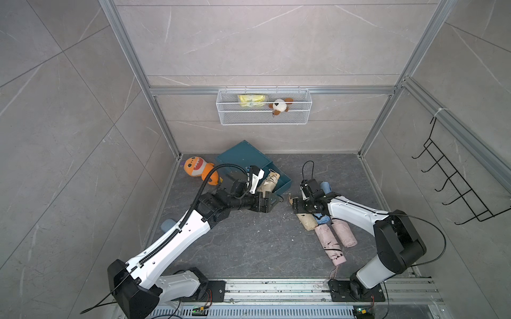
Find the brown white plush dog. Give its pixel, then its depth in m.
(279, 105), 0.870 m
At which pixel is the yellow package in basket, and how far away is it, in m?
(245, 100), 0.854 m
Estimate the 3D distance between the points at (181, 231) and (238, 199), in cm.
17.2
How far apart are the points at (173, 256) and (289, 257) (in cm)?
54.3
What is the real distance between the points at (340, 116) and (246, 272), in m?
0.914
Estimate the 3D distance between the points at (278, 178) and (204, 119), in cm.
53.8
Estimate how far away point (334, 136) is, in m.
1.177
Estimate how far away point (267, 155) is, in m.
1.239
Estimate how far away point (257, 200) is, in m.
0.613
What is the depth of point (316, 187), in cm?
73.5
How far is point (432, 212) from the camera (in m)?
0.778
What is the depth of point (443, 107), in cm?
71.8
